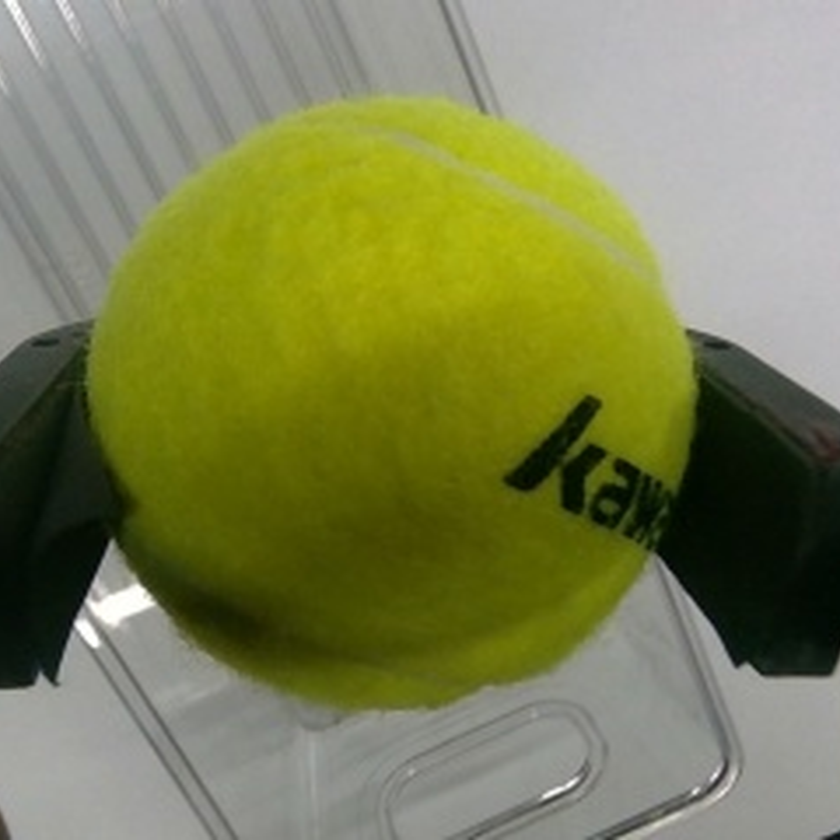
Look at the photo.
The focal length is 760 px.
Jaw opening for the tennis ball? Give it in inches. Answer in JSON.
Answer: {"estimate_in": 2.0}
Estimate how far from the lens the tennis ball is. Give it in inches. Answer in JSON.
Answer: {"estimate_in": 2.1}
